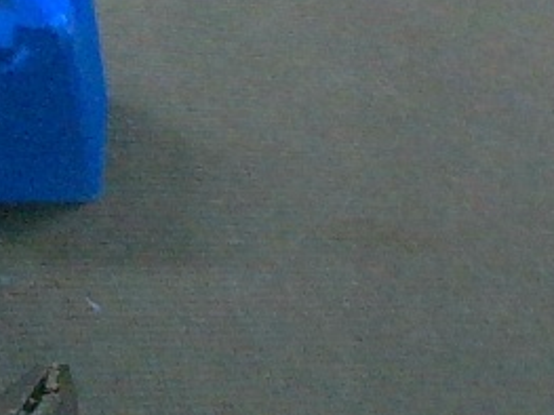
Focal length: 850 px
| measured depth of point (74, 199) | 26.4 cm. |
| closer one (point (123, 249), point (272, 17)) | Point (123, 249). |
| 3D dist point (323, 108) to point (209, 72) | 4.2 cm. |
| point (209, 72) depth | 29.7 cm. |
